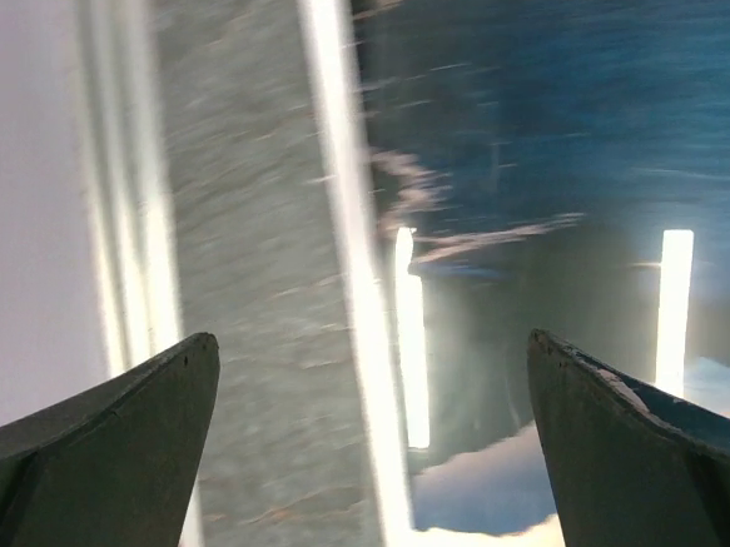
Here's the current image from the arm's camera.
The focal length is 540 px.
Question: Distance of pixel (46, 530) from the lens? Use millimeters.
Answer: Relative to the camera, pixel (46, 530) sits at a depth of 72 millimeters.

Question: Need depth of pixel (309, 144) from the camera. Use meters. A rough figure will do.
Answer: Pixel (309, 144) sits 0.28 meters from the camera.

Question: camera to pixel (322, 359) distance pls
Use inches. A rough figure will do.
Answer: Seen from the camera, pixel (322, 359) lies at a depth of 12 inches.

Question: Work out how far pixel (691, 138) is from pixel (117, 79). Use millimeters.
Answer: Taking depth into account, pixel (691, 138) and pixel (117, 79) are 290 millimeters apart.

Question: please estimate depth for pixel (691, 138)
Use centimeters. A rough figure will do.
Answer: Pixel (691, 138) has a depth from the camera of 24 centimeters.

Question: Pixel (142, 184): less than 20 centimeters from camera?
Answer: No.

